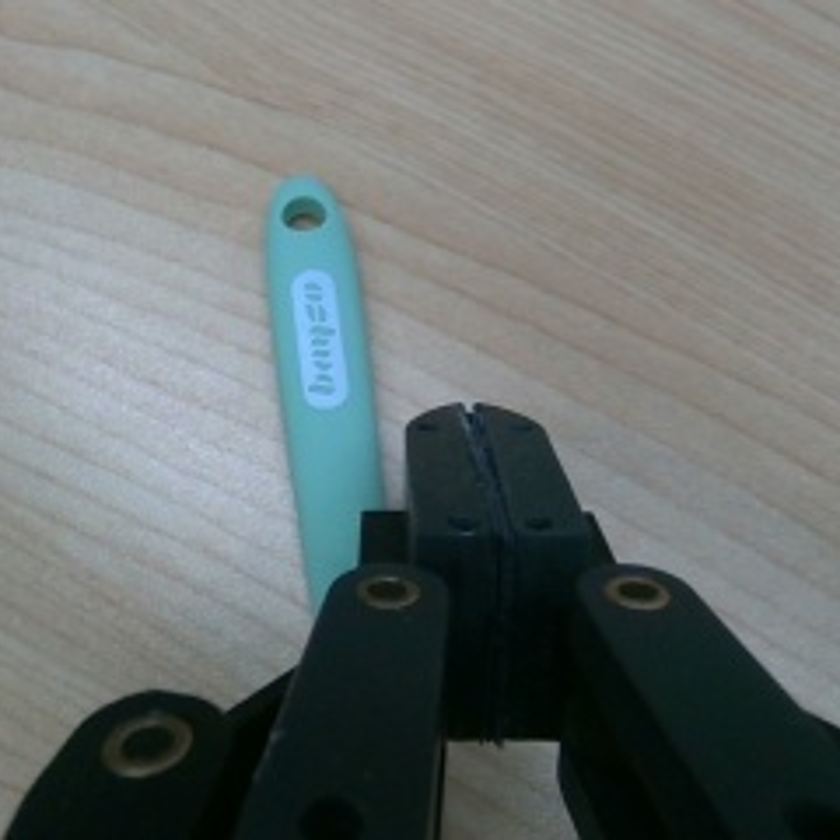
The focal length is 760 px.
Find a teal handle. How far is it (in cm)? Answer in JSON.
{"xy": [320, 341], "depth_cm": 11.8}
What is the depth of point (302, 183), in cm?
13.0
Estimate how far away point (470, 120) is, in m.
0.143
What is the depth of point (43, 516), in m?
0.114
